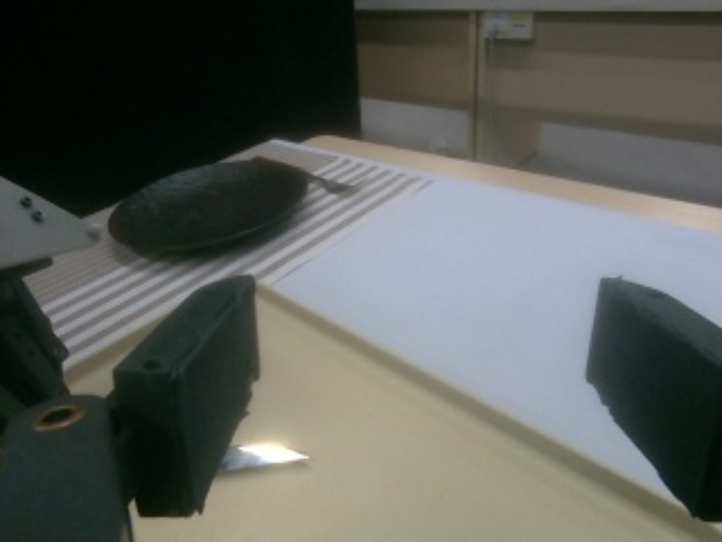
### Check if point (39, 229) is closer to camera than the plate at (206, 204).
Yes

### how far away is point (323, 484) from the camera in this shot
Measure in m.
The depth is 0.257 m.

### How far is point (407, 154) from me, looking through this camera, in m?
Somewhere near 0.677 m.

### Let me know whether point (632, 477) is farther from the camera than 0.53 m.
No

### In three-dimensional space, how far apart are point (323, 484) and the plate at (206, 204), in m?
Just about 0.381 m.

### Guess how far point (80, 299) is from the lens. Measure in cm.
The camera is 43.8 cm from point (80, 299).

